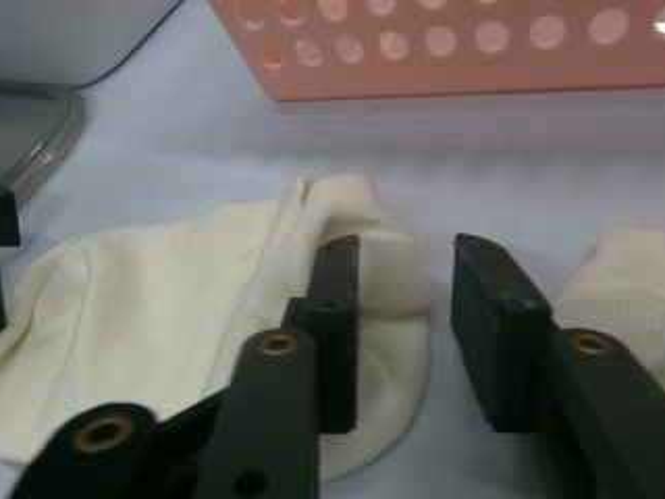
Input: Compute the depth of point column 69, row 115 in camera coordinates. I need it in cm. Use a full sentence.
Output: Measured from the camera, point column 69, row 115 is 22.0 cm away.
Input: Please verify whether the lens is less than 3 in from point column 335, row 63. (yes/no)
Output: no
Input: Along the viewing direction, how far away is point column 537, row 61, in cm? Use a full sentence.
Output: From the viewpoint of this photo, point column 537, row 61 is 12.6 cm away.
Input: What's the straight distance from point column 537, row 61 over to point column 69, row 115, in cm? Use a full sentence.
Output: The 3D distance between point column 537, row 61 and point column 69, row 115 comes to 20.4 cm.
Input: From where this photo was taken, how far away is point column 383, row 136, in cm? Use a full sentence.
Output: The distance from the camera to point column 383, row 136 is 15.1 cm.
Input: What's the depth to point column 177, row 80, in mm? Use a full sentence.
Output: Point column 177, row 80 appears at a camera distance of 219 mm.
